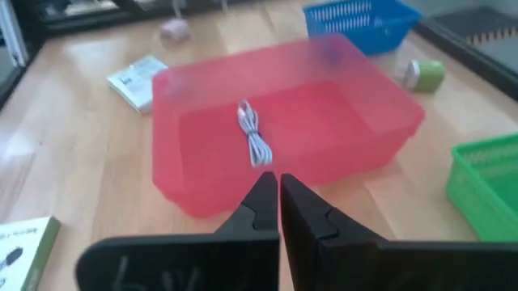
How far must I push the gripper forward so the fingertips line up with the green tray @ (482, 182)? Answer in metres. The axial distance from the jaws to the green tray @ (482, 182) is 0.087 metres.
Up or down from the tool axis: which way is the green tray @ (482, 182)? To aim directly at the green tray @ (482, 182), the end effector must shift, in its own frame, down.
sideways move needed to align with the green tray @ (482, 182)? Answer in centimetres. Measured sideways from the fingers, the position of the green tray @ (482, 182) is 16.6 centimetres right.
